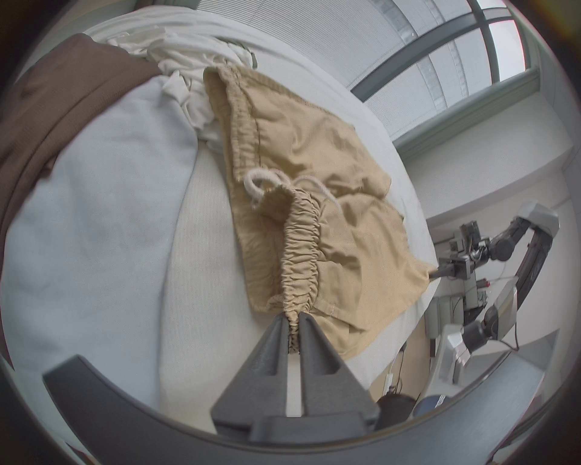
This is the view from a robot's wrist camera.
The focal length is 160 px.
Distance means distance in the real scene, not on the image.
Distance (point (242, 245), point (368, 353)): 0.24 meters.
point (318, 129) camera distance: 0.26 meters.
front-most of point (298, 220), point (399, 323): Point (298, 220).
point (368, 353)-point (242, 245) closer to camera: Point (242, 245).
